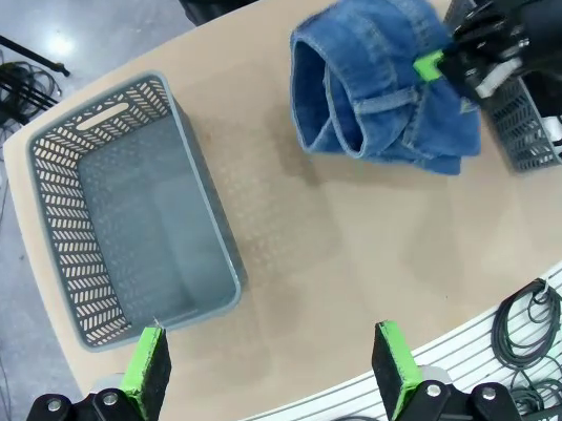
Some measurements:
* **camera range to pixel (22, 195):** 55.5 centimetres
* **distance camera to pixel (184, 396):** 51.9 centimetres
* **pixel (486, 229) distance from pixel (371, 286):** 19.9 centimetres
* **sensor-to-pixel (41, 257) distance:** 54.5 centimetres
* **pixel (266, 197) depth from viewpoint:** 53.6 centimetres
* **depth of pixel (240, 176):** 54.1 centimetres
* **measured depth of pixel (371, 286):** 51.9 centimetres
